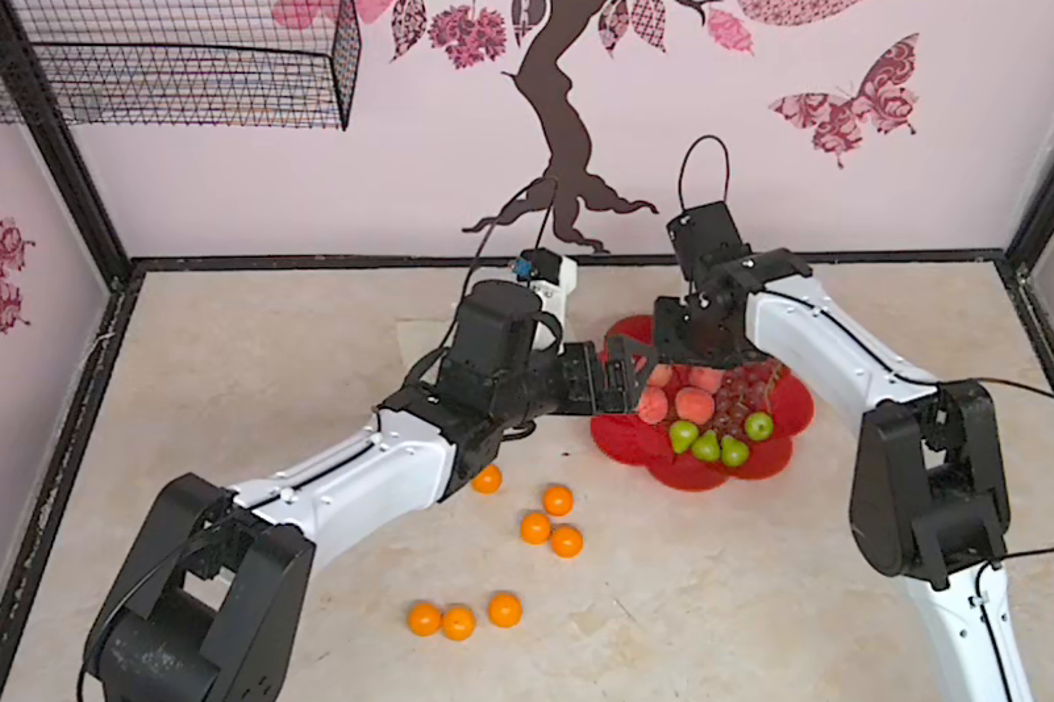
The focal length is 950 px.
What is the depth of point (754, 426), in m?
1.034
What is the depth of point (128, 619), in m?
0.512
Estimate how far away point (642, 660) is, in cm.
90.9
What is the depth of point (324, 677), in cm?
89.7
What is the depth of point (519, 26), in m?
1.031
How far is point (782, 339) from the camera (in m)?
0.779
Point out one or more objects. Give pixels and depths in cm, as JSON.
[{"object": "black wire basket", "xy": [7, 49], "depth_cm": 98.3}]
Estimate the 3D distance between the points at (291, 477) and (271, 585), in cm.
8.9
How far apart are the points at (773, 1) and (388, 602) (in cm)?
74.0
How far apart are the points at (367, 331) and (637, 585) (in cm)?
44.7
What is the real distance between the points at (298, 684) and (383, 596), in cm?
11.3
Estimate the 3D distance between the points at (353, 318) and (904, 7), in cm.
72.3
